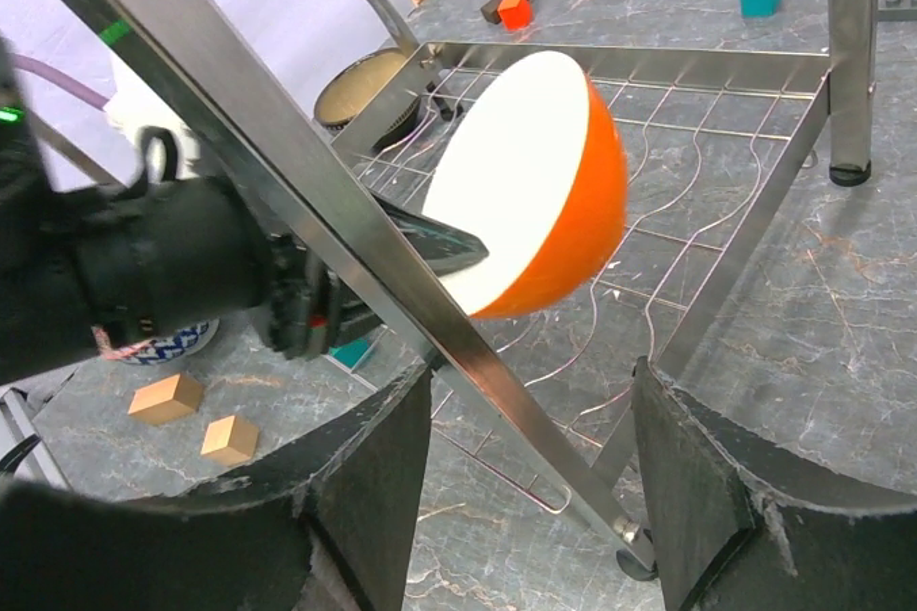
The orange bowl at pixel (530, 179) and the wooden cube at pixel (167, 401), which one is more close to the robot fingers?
Closest is the orange bowl.
